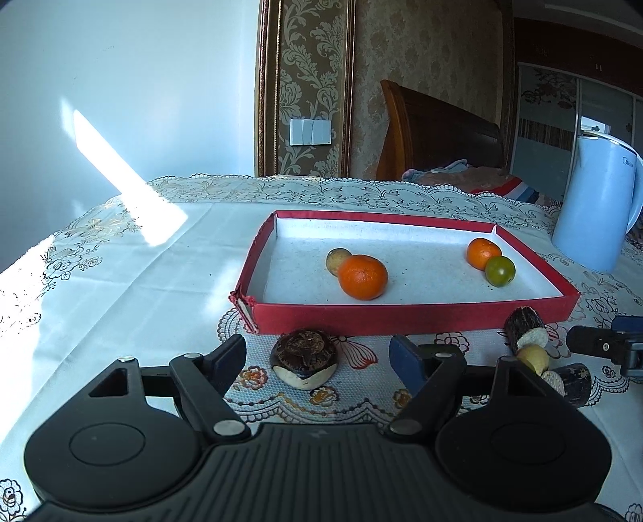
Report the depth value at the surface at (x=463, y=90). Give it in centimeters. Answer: In this image, the depth of the surface at (x=463, y=90) is roughly 164.0 cm.
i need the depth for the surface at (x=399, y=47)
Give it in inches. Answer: Along the camera's viewing axis, the surface at (x=399, y=47) is 44.2 in out.
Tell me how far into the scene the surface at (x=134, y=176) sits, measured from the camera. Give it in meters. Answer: From the lens, the surface at (x=134, y=176) is about 0.718 m away.
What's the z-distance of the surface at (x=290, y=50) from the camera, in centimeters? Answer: The camera is separated from the surface at (x=290, y=50) by 76.9 cm.
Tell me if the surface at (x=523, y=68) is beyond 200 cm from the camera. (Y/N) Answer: Y
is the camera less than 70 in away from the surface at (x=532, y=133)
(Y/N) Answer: N
